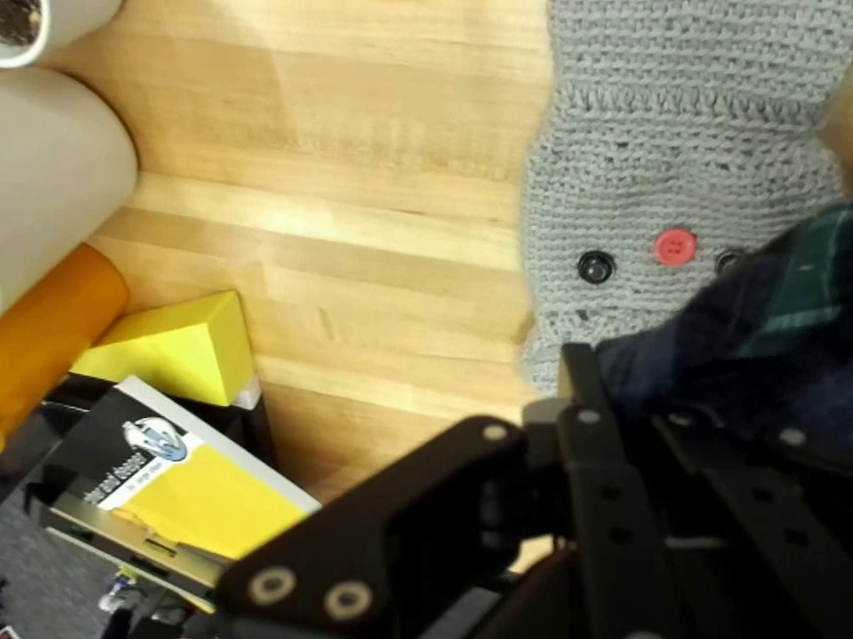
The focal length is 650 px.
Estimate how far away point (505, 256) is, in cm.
35.1
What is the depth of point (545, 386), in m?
0.393
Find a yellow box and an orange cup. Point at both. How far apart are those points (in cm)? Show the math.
Yellow box: pixel (173, 350), depth ≈ 40.8 cm
Orange cup: pixel (58, 311), depth ≈ 38.8 cm
Gap across the image ≈ 6.4 cm
Depth gap = 40.8 - 38.8 = 2.0 cm
Straight-line distance = √(gap across the image² + depth gap²) = √(6.4² + 2.0²) = 6.7 cm
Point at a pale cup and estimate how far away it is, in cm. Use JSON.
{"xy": [49, 160], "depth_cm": 30.2}
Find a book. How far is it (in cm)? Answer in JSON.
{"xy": [217, 497], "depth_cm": 44.8}
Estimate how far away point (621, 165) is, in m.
0.290
